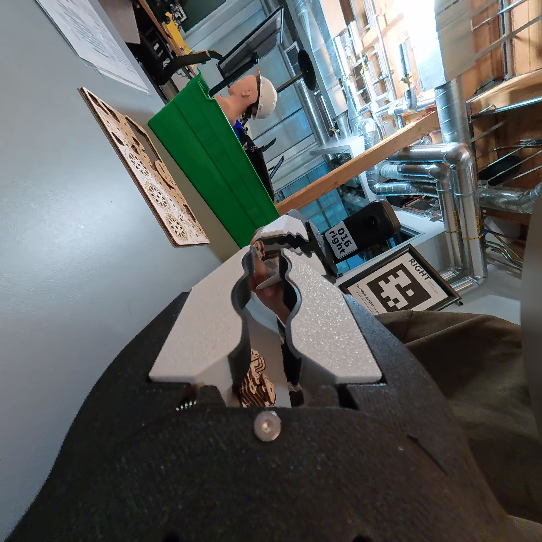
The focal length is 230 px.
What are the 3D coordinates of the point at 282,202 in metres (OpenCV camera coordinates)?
(0.148, -0.869, 2.873)

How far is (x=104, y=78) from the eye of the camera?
270mm

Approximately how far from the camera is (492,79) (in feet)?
7.833

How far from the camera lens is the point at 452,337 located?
33.6 centimetres

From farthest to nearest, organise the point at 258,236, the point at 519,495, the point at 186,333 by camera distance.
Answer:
the point at 519,495, the point at 258,236, the point at 186,333

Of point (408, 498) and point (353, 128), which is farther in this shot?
point (353, 128)

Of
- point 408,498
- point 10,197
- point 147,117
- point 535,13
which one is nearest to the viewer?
point 408,498

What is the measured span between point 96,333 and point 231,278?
71 mm

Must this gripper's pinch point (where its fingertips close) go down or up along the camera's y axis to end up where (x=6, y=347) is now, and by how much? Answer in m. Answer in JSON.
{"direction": "down", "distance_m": 0.041}

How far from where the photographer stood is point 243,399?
0.611ft

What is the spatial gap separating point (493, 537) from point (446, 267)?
3.871 meters

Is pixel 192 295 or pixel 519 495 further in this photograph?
pixel 519 495

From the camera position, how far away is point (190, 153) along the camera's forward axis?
354 millimetres

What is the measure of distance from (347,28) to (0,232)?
5.129m

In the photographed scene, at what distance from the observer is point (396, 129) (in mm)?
3620

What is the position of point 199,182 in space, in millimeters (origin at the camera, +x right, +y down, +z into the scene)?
(-120, -148, 382)

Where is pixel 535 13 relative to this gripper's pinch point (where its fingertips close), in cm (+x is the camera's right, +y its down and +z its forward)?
(218.9, -211.8, 173.2)

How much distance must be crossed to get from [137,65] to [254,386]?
0.625 metres

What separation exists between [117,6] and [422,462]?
11.245ft

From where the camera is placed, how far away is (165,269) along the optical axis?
18.7 cm

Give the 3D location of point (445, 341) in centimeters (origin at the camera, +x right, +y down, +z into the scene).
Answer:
(25.8, 10.5, 33.6)

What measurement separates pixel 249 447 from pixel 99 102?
31.4 cm

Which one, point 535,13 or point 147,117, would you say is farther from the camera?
point 535,13

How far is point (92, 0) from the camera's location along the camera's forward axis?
39.0 centimetres

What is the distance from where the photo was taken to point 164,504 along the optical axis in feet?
0.131

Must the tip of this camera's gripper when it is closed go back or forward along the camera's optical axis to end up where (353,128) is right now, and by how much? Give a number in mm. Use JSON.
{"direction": "forward", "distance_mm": 4069}

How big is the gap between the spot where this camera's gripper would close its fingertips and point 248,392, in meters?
0.114
